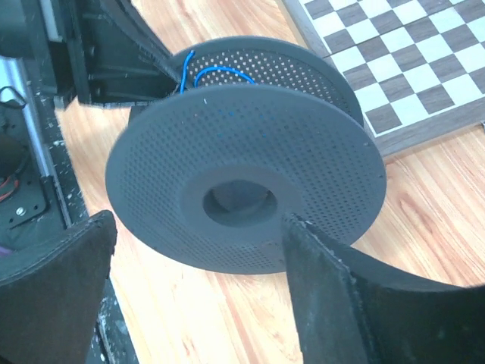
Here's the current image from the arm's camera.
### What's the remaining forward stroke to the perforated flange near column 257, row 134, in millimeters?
58

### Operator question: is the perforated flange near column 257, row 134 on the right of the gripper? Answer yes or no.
Yes

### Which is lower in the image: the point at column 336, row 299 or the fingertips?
The point at column 336, row 299

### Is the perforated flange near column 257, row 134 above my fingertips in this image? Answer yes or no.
Yes

